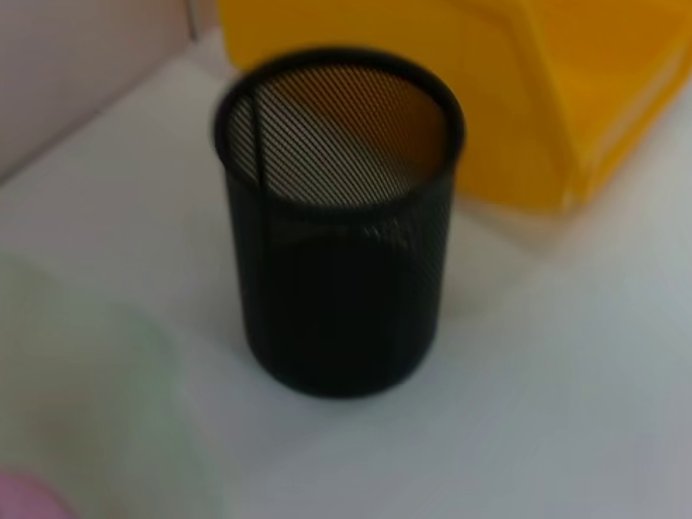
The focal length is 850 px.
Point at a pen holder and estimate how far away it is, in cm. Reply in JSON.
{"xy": [335, 224], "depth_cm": 25.2}
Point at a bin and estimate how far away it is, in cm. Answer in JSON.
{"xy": [477, 13], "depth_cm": 31.7}
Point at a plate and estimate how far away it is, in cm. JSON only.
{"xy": [40, 366], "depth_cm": 29.5}
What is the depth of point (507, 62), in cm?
32.2
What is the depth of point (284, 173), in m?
0.330
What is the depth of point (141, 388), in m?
0.277
